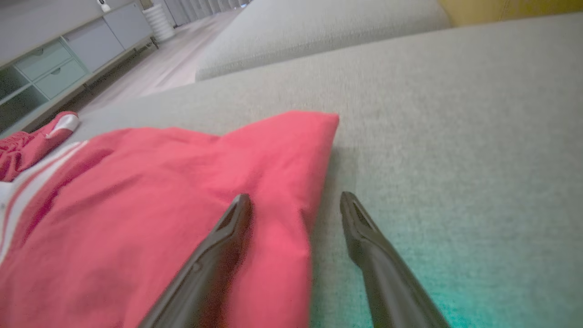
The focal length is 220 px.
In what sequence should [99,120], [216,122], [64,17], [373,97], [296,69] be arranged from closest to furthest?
[373,97] < [216,122] < [296,69] < [99,120] < [64,17]

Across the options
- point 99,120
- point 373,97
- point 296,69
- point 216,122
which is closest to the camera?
point 373,97

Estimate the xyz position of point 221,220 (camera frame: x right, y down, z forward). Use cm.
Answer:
(-2.8, 1.5, 8.8)

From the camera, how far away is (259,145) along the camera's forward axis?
125mm

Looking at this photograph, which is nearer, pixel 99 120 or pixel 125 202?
pixel 125 202

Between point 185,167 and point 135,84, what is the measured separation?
2290mm

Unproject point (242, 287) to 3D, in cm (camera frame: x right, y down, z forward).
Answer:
(-1.7, 3.7, 7.8)

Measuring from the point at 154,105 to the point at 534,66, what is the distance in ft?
1.257

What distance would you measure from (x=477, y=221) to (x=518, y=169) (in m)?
0.036

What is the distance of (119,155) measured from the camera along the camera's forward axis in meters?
0.144

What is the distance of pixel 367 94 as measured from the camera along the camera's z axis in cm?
16.7

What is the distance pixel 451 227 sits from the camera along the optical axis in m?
0.093

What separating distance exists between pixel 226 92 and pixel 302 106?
4.47 inches

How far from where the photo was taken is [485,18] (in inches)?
13.54

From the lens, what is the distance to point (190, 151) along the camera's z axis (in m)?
0.141

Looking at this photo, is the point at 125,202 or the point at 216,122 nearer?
the point at 125,202

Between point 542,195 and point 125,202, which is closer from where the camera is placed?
point 542,195

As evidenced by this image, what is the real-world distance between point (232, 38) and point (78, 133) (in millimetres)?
368

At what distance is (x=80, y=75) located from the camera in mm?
1790

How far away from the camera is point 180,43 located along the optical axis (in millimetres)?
2458

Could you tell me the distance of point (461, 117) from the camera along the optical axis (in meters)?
0.129

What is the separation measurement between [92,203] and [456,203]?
0.586 feet

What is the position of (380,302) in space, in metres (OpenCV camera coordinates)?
(0.026, 0.035, 0.064)
